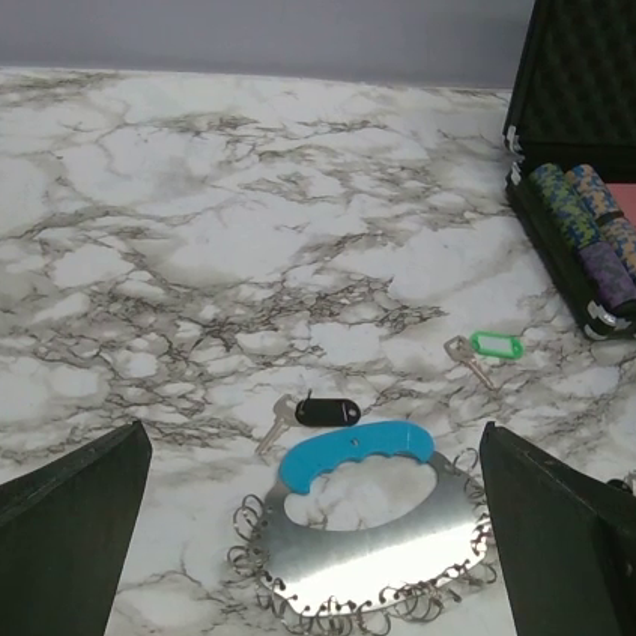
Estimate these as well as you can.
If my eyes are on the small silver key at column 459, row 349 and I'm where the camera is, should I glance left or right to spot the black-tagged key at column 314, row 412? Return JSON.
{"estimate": "left"}
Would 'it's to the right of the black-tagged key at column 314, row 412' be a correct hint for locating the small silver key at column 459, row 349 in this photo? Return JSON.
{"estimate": "yes"}
